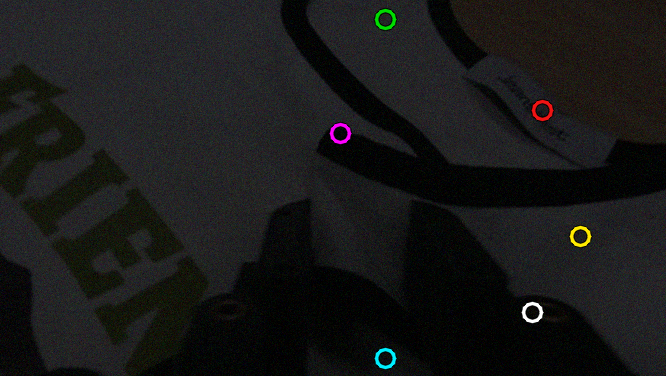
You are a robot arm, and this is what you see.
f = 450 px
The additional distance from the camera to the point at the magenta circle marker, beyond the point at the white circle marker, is 2 inches.
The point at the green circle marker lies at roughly 7 inches from the camera.
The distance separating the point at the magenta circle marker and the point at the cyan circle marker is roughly 2 inches.
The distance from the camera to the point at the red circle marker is 6 inches.
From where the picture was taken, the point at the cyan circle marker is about 3 inches away.
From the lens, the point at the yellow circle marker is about 4 inches away.
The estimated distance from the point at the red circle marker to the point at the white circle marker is 4 inches.
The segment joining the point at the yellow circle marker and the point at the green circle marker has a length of 4 inches.
